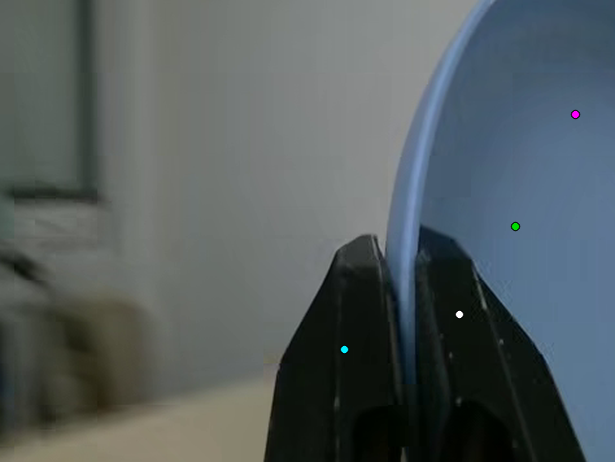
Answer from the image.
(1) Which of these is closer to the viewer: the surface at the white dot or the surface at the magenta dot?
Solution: The surface at the white dot, I think.
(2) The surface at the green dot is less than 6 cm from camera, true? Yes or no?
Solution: No
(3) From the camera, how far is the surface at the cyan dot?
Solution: 6.4 cm or so.
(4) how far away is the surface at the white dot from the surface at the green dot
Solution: Around 6.7 cm.
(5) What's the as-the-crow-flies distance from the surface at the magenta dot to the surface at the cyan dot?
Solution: 11.4 cm or so.
